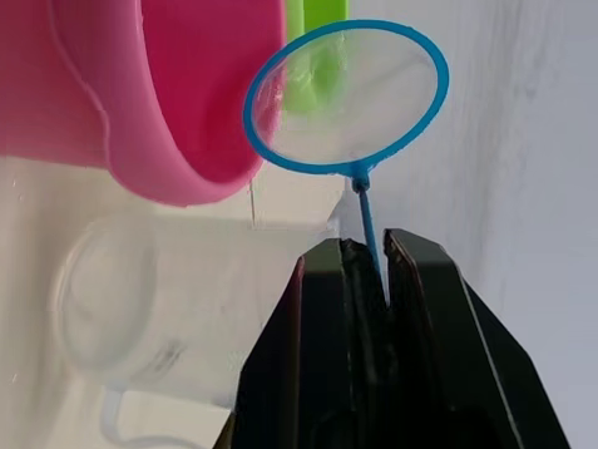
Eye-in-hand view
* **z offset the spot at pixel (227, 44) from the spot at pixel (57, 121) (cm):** 6
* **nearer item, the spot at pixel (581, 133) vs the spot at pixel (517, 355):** spot at pixel (517, 355)
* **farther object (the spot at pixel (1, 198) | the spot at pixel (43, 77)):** spot at pixel (1, 198)
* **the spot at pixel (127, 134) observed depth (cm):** 13
